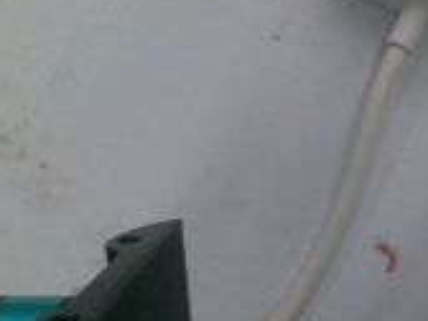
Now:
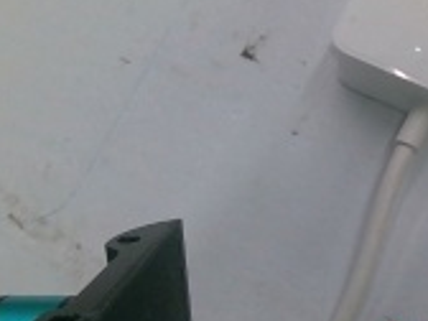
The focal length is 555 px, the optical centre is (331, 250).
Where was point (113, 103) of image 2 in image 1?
[75, 7]
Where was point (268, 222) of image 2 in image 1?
[248, 137]
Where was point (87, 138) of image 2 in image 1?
[49, 47]
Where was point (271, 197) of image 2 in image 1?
[251, 109]
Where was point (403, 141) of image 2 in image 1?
[397, 43]
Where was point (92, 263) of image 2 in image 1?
[60, 184]
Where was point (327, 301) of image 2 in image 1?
[312, 221]
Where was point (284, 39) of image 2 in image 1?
out of view
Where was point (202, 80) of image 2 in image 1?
out of view
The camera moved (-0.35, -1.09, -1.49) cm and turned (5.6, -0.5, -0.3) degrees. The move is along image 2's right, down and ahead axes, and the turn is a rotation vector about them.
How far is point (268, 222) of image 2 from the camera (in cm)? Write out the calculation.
Same point in image 1: (248, 137)
Lens distortion: small
Corrected for the turn = (248, 137) rotated by (-5.6, 0.5, 0.3) degrees = (255, 192)
Disparity in y = 192 − 222 = -30 px
Pixels from centre = 192 − 250 = -58 px
Depth = (focal length × move down − pixels from centre × move ahead) ÷ disparity = (555 × (-1.09) − (-58) × (-1.49)) ÷ (-30) = (-604.95 − 86.42) ÷ (-30) = -691.37 ÷ (-30) = 23.0 cm
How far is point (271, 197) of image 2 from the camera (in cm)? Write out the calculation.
Same point in image 1: (251, 109)
Lens distortion: small
Corrected for the turn = (251, 109) rotated by (-5.6, 0.5, 0.3) degrees = (258, 165)
Disparity in y = 165 − 197 = -32 px
Pixels from centre = 165 − 250 = -85 px
Depth = (focal length × move down − pixels from centre × move ahead) ÷ disparity = (555 × (-1.09) − (-85) × (-1.49)) ÷ (-32) = (-604.95 − 126.65) ÷ (-32) = -731.6 ÷ (-32) = 22.9 cm
